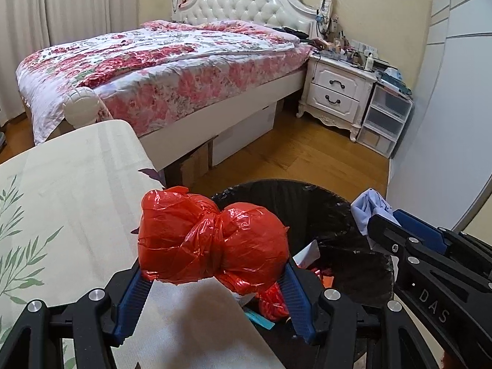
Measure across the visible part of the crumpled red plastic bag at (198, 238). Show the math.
True size ≈ 6.7 cm
Edge pixels: (138, 230), (289, 252)
Size in the image = √((289 - 138)² + (252 - 230)²) = 153 px
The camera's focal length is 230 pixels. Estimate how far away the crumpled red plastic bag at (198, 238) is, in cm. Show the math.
Depth = focal length · true size / size in the image = 230 · 6.7 / 153 = 10.1 cm
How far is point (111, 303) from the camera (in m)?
0.070
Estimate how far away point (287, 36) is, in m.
1.242
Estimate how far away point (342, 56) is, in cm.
135.2
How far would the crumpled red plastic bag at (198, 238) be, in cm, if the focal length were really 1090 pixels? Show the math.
Depth = focal length · true size / size in the image = 1090 · 6.7 / 153 = 47.7 cm
